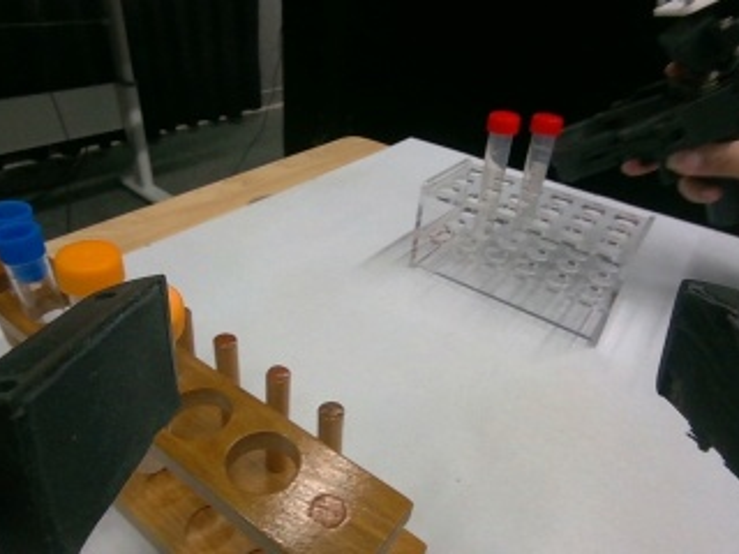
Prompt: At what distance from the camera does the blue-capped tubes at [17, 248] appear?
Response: 183 mm.

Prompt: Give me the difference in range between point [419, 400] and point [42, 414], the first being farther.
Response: 240 mm.

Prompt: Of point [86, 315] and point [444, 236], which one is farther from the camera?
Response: Point [444, 236].

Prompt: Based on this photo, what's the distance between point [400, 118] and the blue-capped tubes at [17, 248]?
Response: 1331 mm.

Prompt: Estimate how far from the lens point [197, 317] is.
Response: 342 mm.

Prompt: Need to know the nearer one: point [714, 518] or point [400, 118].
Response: Point [714, 518].

